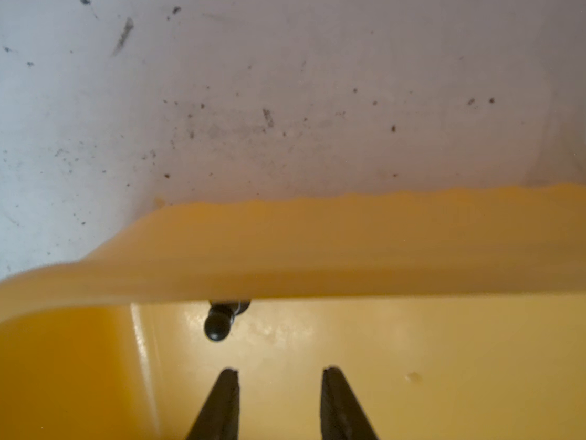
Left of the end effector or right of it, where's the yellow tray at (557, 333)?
Right

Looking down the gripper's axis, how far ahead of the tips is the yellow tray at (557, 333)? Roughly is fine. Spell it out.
Twenty-seven millimetres

